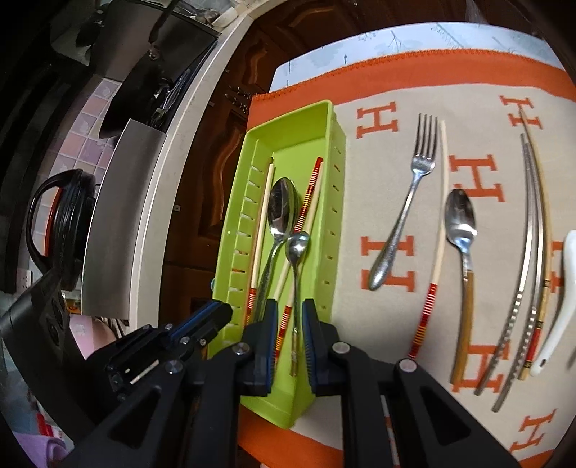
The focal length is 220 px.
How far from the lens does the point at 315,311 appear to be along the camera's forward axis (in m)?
0.11

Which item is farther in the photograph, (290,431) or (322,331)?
(290,431)

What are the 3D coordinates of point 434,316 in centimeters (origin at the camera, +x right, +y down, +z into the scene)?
(10.9, 5.1, 13.4)

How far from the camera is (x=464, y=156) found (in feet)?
0.44

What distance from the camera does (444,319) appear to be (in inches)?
5.04

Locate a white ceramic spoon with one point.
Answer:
(570,294)

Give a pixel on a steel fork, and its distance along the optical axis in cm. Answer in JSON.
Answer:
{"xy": [406, 205], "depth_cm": 16.3}

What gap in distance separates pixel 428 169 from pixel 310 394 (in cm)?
22.1

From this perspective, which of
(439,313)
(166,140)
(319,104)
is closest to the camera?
(439,313)

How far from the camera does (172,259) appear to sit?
1.081ft

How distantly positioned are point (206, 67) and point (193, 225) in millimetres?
379

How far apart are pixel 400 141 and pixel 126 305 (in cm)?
44.5

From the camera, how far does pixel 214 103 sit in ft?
1.24

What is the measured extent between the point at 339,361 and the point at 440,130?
209 mm

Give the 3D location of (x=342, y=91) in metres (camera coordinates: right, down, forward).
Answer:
(0.068, -0.200, 0.224)

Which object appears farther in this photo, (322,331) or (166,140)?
(166,140)

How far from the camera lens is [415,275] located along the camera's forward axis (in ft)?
0.49

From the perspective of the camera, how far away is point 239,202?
0.24 m

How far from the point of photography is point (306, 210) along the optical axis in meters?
0.22

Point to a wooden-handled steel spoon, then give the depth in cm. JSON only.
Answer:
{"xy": [462, 230], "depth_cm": 12.6}
